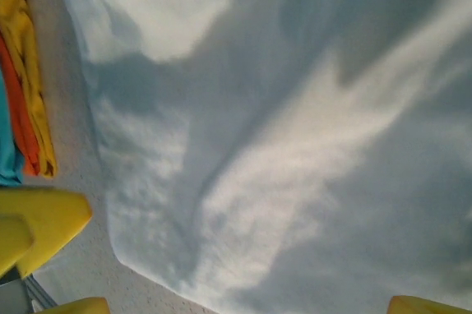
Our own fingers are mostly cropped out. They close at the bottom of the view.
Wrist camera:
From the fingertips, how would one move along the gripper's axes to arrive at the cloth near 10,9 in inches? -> 8.6 in to the left, 3.7 in up, 10.7 in forward
